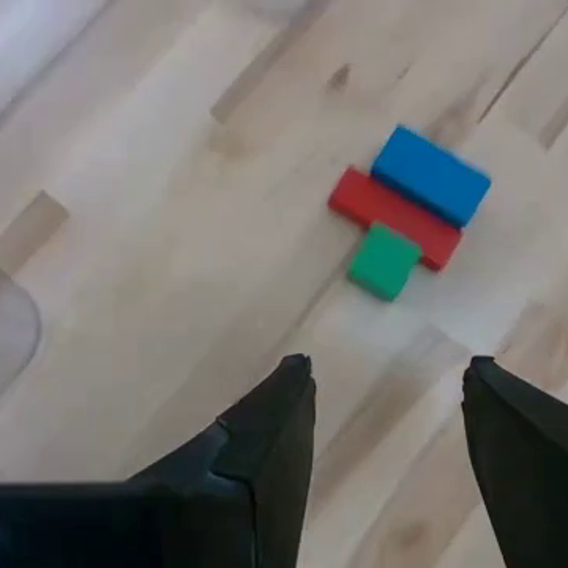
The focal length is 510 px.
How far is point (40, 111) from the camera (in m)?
0.297
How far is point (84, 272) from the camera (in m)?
0.287
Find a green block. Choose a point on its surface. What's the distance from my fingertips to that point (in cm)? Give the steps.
Where the fingertips would meet: pixel (391, 378), depth ≈ 11.0 cm
Green block: pixel (382, 259), depth ≈ 26.6 cm
Forward = object depth - fingertip depth = 26.6 - 11.0 = 15.6 cm
Right of the fingertips ≈ 1.0 cm
Down from the fingertips ≈ -3.4 cm
Straight-line distance = √(forward² + right² + down²) = √(15.6² + 1.0² + (-3.4)²) = 16.0 cm
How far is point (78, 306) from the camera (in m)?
0.285
